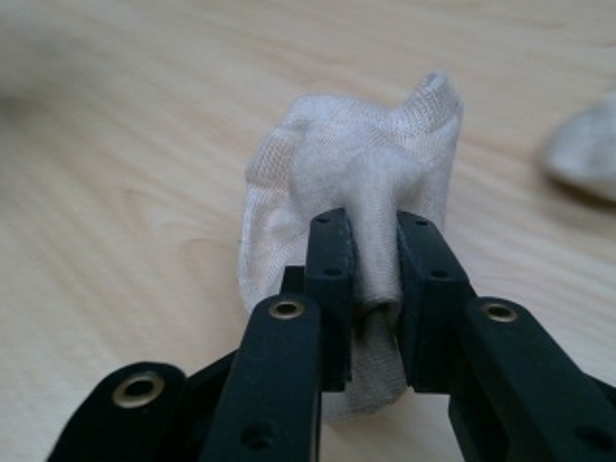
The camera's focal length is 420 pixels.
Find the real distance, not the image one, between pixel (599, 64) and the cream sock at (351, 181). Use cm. About 18.5cm
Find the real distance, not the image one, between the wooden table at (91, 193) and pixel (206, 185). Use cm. About 5.5cm
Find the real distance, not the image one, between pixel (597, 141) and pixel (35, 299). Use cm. About 22.5cm
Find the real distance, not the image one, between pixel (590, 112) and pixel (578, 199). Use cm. About 4.2cm
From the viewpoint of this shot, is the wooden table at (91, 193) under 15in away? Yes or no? Yes
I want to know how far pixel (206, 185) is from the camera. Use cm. About 19.1cm
